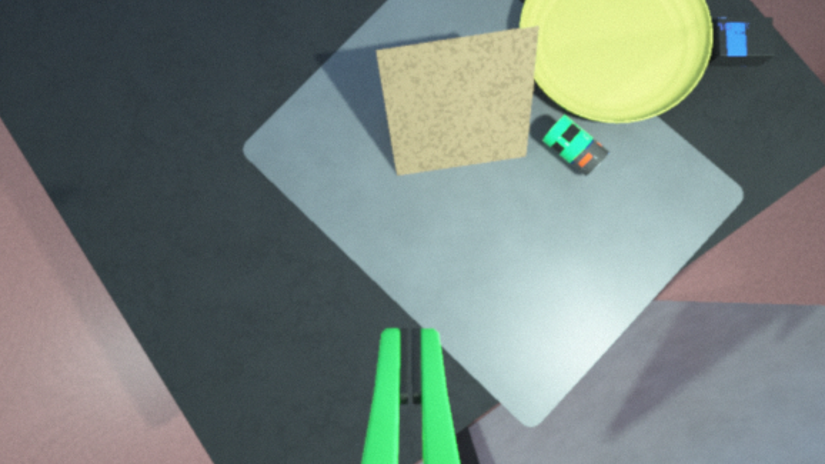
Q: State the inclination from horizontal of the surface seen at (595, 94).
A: 1°
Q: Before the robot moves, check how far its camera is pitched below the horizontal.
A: 81°
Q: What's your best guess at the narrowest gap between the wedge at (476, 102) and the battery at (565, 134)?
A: 1.7 cm
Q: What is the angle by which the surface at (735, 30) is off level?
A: 0°
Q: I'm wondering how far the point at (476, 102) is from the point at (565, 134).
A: 10.2 cm
